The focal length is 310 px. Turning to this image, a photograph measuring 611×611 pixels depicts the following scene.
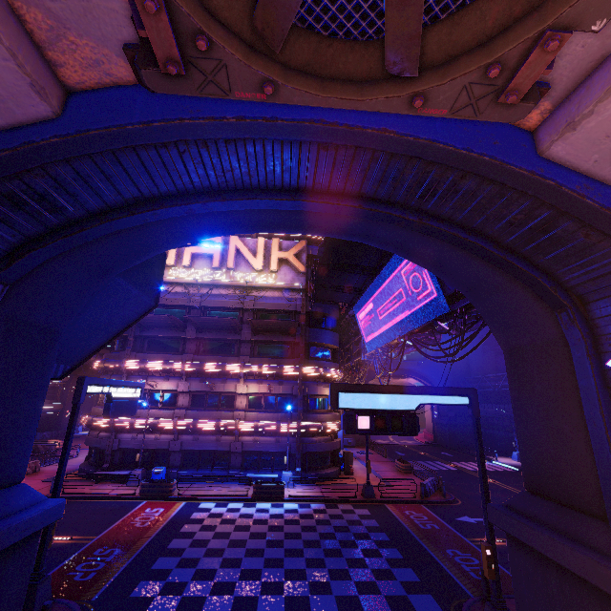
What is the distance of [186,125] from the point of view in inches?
199

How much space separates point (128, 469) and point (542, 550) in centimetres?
2781

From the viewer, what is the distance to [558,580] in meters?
6.81

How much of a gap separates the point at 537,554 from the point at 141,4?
1250cm

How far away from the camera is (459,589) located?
38.8 feet

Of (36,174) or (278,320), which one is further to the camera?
(278,320)

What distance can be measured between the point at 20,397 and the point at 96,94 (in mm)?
7174

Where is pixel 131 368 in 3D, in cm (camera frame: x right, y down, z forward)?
(-1505, 548, 2639)

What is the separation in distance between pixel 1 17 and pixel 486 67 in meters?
6.00

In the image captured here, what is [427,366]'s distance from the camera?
5069cm

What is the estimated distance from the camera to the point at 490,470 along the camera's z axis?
33.2m

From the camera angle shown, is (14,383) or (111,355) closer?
(14,383)

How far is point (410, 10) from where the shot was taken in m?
3.42

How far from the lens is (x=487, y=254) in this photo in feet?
23.8

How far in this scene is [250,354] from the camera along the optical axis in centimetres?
2839

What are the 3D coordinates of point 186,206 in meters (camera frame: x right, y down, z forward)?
(-2.72, -2.26, 6.99)

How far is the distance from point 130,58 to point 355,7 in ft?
9.91

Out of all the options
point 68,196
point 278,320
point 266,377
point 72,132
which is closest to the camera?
point 72,132

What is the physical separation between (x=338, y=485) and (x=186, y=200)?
25.1 meters

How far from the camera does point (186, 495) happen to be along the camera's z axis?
69.2ft

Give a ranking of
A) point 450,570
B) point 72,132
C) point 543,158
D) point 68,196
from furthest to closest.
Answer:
point 450,570 → point 68,196 → point 543,158 → point 72,132

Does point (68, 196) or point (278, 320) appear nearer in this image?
point (68, 196)

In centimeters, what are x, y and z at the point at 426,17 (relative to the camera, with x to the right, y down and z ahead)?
(154, -366, 388)
